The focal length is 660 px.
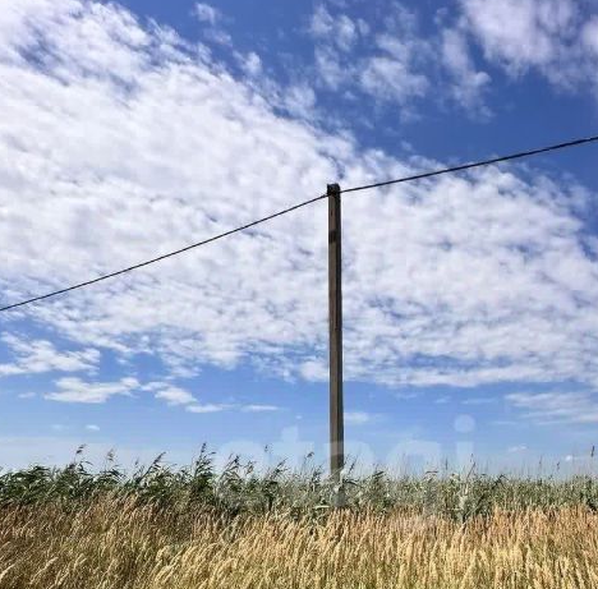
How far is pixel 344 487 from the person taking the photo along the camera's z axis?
35.0 ft

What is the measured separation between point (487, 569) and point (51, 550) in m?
5.66

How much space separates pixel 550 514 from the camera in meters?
10.4

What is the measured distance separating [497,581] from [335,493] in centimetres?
526

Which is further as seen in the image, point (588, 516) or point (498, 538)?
point (588, 516)

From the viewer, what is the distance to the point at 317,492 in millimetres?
12241

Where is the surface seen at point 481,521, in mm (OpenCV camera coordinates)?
(2761, 3463, 9650)

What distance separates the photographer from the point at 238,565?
6124 millimetres

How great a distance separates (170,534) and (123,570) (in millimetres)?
2075

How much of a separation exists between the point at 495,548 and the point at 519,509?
4679 millimetres

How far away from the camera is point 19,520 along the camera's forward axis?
35.3 feet

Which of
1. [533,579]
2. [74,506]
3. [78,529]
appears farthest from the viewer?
[74,506]

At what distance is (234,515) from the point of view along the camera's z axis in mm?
12105

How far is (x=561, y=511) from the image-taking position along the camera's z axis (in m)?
9.76

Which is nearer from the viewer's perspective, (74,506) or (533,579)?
(533,579)

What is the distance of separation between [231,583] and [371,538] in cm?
243

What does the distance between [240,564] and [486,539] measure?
2986 mm

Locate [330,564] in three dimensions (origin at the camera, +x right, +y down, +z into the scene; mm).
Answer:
(303, 2577, 6148)

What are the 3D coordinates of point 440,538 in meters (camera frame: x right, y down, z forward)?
(1.73, 3.00, 7.81)

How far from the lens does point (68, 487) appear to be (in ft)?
42.6

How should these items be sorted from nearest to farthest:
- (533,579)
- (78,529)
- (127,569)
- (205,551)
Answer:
(533,579) < (205,551) < (127,569) < (78,529)

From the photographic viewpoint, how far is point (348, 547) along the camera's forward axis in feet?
22.8

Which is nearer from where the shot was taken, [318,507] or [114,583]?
[114,583]
